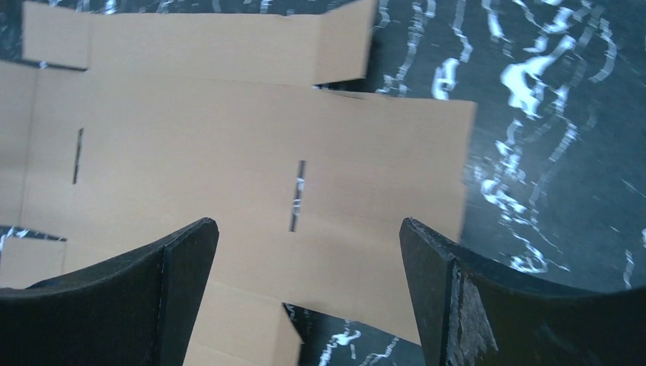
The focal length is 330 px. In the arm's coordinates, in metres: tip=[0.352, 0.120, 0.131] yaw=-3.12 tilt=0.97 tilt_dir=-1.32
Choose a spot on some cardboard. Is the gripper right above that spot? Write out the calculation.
Cardboard: pixel (196, 110)
Spot straight below the gripper: (359, 216)
Error right in the image ~ -0.151 m
Error up in the image ~ 0.097 m
Image right, in the arm's axes = (cos(yaw), sin(yaw)) = (cos(-3.12), sin(-3.12)) = (-1.000, -0.022)
Image up, in the arm's axes = (-sin(yaw), cos(yaw)) = (0.022, -1.000)
Move = error right * image right + error up * image up = -0.151 * (-1.000, -0.022) + 0.097 * (0.022, -1.000) = (0.153, -0.094) m
Target = tip + move = (0.352, 0.120) + (0.153, -0.094) = (0.505, 0.026) m
Distance to move = sqrt(0.153**2 + (-0.094)**2) = 0.180 m
Lined up (within 0.02 m)? 0.180 >= 0.02, so no
